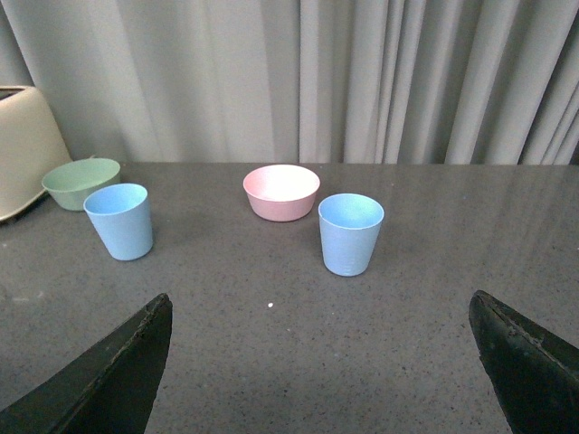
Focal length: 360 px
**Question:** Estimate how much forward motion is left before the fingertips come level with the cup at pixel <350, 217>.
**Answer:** I'd say 32.9 cm.

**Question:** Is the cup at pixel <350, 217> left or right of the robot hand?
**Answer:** It's right for the cup at pixel <350, 217>.

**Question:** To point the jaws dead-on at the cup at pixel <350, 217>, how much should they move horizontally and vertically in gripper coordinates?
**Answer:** Move 6.9 cm to the right and 15.8 cm down.

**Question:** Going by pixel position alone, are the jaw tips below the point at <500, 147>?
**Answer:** Yes.

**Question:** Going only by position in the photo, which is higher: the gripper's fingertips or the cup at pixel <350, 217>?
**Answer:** In the photo, the cup at pixel <350, 217> appears higher than the gripper's fingertips.

